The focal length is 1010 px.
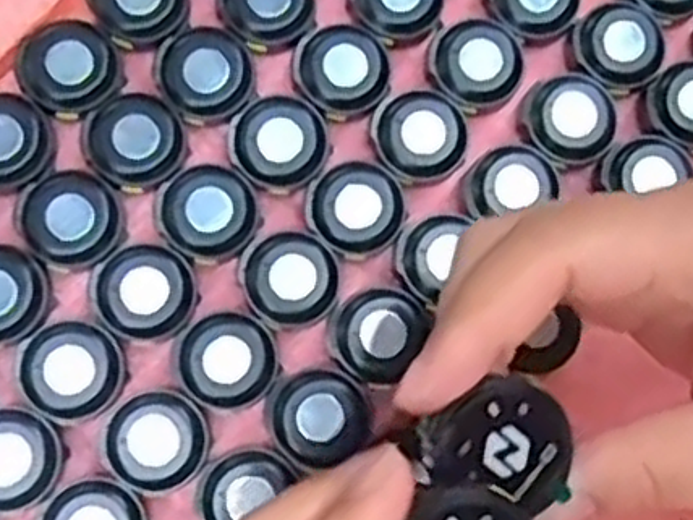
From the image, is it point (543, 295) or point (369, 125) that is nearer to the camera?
point (543, 295)

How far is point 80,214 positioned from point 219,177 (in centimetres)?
4.2

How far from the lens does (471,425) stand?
0.659 feet

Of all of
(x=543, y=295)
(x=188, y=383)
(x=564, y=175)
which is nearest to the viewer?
(x=543, y=295)

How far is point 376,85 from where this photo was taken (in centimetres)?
31.4

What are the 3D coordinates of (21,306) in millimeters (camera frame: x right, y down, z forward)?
(-94, 14, 293)

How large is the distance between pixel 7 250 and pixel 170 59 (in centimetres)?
7.6

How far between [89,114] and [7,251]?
0.05 metres

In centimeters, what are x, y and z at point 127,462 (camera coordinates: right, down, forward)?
(-6.2, 5.7, 28.8)

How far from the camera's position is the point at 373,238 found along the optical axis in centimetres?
30.6

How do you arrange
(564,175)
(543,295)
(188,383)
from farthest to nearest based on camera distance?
(564,175), (188,383), (543,295)

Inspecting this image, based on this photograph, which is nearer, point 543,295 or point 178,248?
point 543,295

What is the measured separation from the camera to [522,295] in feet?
0.65

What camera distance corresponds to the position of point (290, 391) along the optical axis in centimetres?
30.2

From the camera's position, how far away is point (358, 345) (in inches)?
11.78

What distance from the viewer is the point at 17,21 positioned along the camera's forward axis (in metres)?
0.31

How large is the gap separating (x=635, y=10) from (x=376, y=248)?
117 mm

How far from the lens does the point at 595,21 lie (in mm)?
328

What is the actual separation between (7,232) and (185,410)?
75 mm

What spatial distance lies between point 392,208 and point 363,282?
0.084 ft

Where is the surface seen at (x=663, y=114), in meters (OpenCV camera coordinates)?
(0.101, -0.047, 0.321)

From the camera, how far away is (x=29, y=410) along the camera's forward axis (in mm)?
290

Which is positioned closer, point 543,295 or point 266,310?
point 543,295
